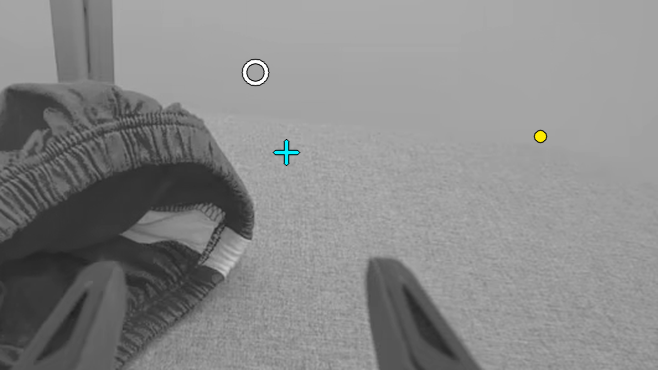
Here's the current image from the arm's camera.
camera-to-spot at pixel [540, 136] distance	851 mm
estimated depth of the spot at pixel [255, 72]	775 mm
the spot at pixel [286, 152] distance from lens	409 mm
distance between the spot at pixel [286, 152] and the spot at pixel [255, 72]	390 mm
